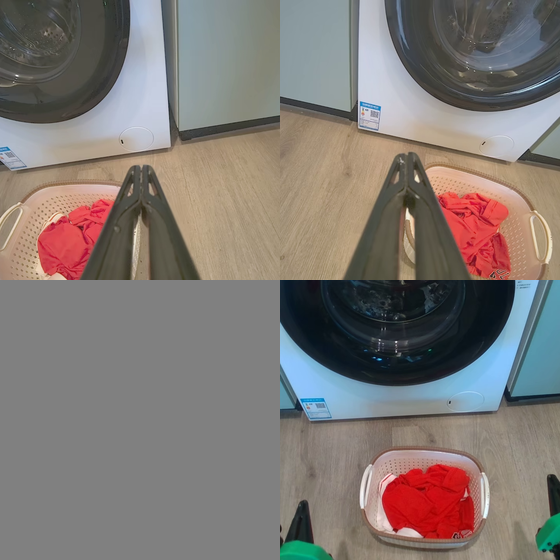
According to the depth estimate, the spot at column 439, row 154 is 71 cm from the camera.
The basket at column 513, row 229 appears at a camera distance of 48 cm.
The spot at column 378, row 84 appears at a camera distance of 53 cm.
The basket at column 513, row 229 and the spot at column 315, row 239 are 48 cm apart.
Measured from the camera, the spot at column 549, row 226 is 62 cm away.
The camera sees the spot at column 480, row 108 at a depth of 51 cm.
